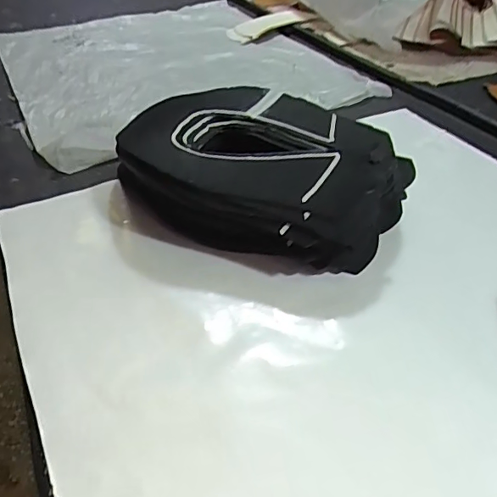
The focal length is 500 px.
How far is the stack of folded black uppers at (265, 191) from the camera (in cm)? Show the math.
Edges: (115, 138), (402, 208)
Physical size ≈ 29.7 cm
Apparent size = √((402 - 115)² + (208 - 138)²) = 295 px
Distance = focal length × physical size / apparent size = 500 × 29.7 / 295 = 50.3 cm
